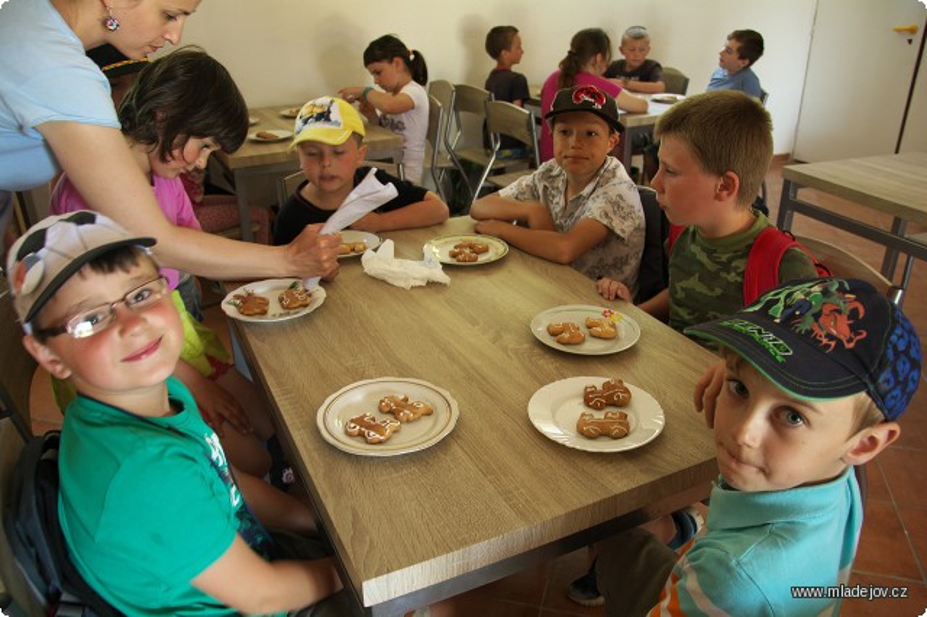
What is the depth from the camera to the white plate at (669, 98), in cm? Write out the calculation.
Opposite edges: (650, 98), (681, 99)
Actual size across the view ≈ 21.5 cm
Apparent size = √((681 - 650)² + (99 - 98)²) = 31 px
Focal length ≈ 670 px
Distance from the camera = focal length × actual size / apparent size = 670 × 21.5 / 31 = 464.7 cm
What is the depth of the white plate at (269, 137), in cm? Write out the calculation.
Opposite edges: (247, 137), (292, 135)
Actual size across the view ≈ 23.3 cm
Apparent size = √((292 - 247)² + (137 - 135)²) = 45 px
Distance from the camera = focal length × actual size / apparent size = 670 × 23.3 / 45 = 346.9 cm
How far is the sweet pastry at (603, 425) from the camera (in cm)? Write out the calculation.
Opposite edges: (576, 426), (630, 425)
Actual size across the view ≈ 8.6 cm
Apparent size = √((630 - 576)² + (426 - 425)²) = 54 px
Distance from the camera = focal length × actual size / apparent size = 670 × 8.6 / 54 = 106.7 cm
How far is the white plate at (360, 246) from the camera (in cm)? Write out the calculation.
Opposite edges: (341, 244), (380, 244)
Actual size across the view ≈ 11.8 cm
Apparent size = 380 - 341 = 39 px
Distance from the camera = focal length × actual size / apparent size = 670 × 11.8 / 39 = 202.7 cm
